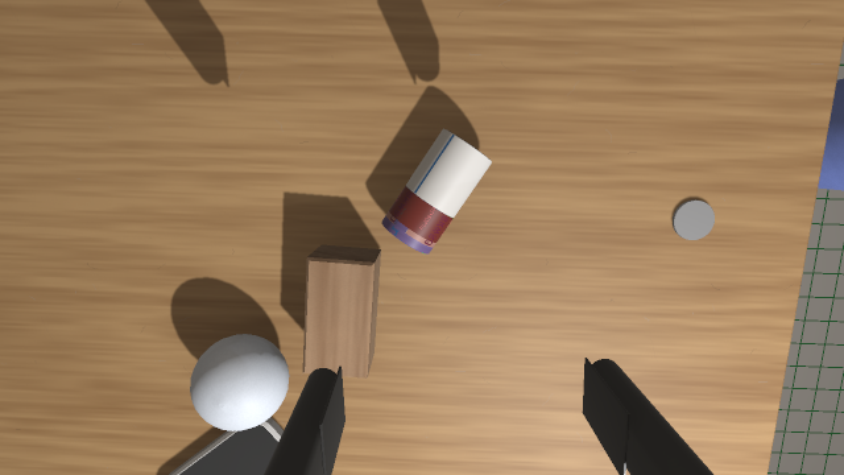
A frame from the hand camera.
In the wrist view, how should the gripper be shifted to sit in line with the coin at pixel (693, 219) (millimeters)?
Right 117 millimeters / up 30 millimeters
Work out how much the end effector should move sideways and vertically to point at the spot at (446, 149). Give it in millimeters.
Left 1 millimeter / up 62 millimeters
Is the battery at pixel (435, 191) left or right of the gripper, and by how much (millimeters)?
Left 5 millimeters
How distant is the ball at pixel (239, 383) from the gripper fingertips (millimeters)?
Around 115 millimeters
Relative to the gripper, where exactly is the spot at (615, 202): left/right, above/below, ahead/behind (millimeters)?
Right 81 millimeters / up 37 millimeters / forward 105 millimeters
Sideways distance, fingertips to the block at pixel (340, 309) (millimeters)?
Left 46 millimeters
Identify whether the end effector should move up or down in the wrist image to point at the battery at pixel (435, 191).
Up
